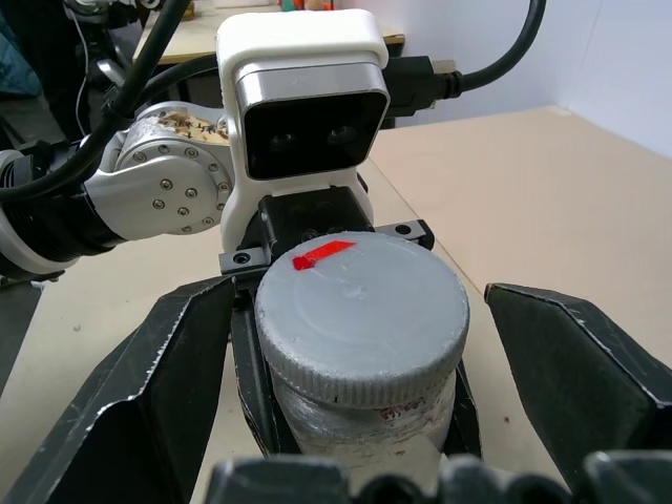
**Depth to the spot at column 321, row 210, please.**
Roughly 14.2cm.

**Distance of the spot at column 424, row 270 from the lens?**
Roughly 9.3cm.

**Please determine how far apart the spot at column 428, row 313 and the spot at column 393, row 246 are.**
Roughly 2.3cm.

